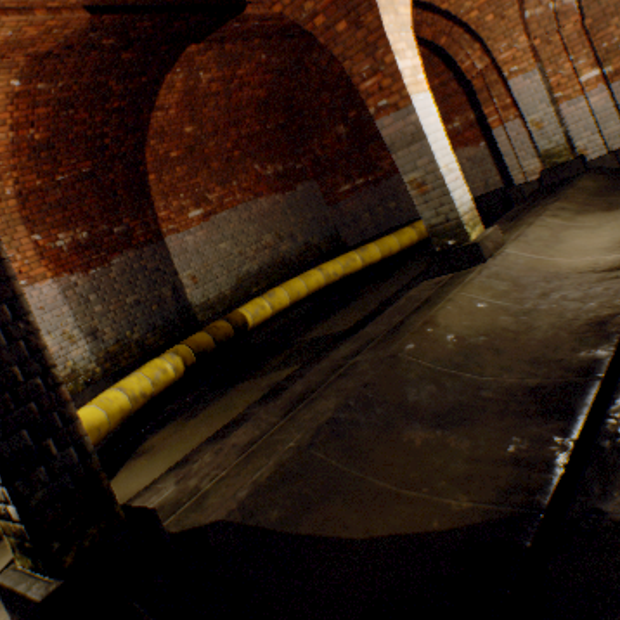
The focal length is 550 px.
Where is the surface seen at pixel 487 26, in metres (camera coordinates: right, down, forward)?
(2.83, -4.62, 9.09)

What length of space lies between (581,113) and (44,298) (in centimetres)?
877

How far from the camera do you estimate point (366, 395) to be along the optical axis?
3.82m

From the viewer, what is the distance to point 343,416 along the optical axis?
3615 millimetres

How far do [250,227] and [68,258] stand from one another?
3895 millimetres

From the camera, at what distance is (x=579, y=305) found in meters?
4.71

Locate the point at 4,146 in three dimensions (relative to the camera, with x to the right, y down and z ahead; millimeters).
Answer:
(-4083, -2184, 6786)

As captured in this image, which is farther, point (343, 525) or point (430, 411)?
point (430, 411)

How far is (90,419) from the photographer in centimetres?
584

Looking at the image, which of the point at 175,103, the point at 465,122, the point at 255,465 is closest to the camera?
the point at 255,465

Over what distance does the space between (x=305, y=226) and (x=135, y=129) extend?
456 cm

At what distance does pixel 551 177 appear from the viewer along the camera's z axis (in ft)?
31.4

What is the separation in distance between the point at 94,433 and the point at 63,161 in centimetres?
417

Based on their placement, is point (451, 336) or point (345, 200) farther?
point (345, 200)

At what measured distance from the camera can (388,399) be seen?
380 centimetres

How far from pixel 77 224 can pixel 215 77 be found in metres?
3.67

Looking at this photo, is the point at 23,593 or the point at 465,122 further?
the point at 465,122

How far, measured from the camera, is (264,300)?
918 cm

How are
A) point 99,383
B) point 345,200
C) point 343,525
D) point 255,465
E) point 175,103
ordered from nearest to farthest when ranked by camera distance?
point 343,525
point 255,465
point 99,383
point 175,103
point 345,200

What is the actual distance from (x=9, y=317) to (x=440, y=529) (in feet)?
7.24

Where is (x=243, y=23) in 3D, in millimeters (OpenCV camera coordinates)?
(-1040, -4408, 8113)

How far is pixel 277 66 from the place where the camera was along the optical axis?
420 inches

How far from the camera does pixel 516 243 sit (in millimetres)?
6312
